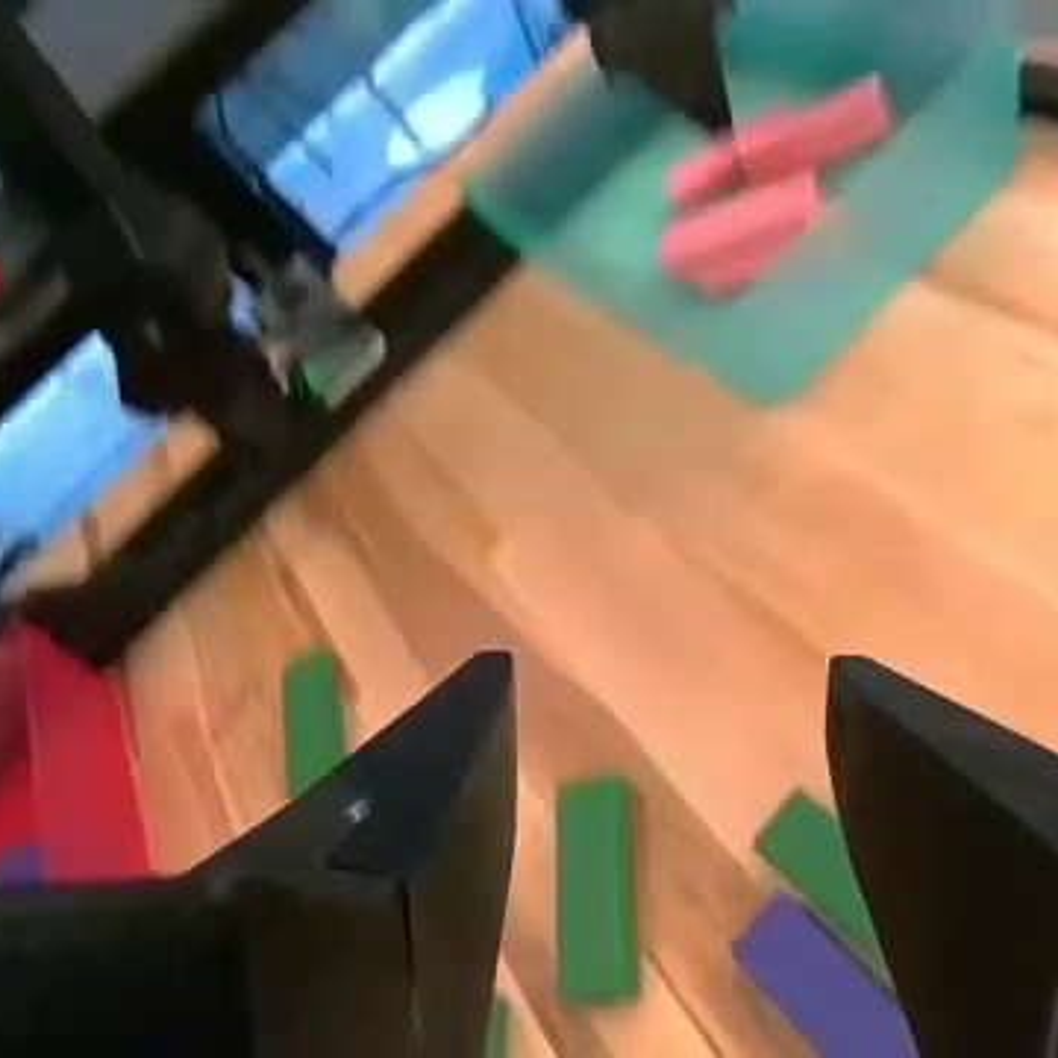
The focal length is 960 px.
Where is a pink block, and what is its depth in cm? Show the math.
Location: (771, 210)
Edges: (663, 251), (818, 196)
Size in pixels = sqrt((818 - 663)**2 + (251 - 196)**2) = 164 px
True size ~ 7.7 cm
Depth = focal length * true size / size in pixels = 960 * 7.7 / 164 = 45.1 cm
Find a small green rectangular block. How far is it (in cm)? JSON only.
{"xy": [803, 839], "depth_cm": 29.9}
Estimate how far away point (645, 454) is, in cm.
44.6
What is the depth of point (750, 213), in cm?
45.8
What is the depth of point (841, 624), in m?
0.348
